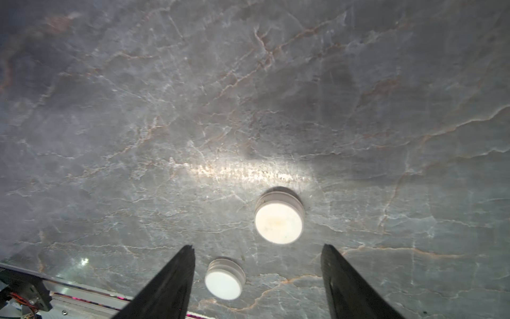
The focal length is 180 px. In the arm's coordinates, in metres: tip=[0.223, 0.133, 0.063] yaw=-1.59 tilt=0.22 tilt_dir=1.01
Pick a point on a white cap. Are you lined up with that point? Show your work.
White cap: pixel (280, 210)
Spot straight below the gripper: (268, 206)
Gap right in the picture ≈ 0.009 m
Gap up in the picture ≈ -0.002 m
Picture right, in the arm's axes = (cos(yaw), sin(yaw)) = (cos(-1.59), sin(-1.59)) = (-0.019, -1.000)
Picture up, in the arm's axes = (-sin(yaw), cos(yaw)) = (1.000, -0.019)
Move = gap right * picture right + gap up * picture up = 0.009 * (-0.019, -1.000) + (-0.002) * (1.000, -0.019) = (-0.002, -0.009) m
New position = tip + move = (0.223, 0.133) + (-0.002, -0.009) = (0.221, 0.124) m
Length of the move = sqrt((-0.002)^2 + (-0.009)^2) = 0.009 m
Lined up (within 0.02 m)? 0.009 < 0.02, so yes
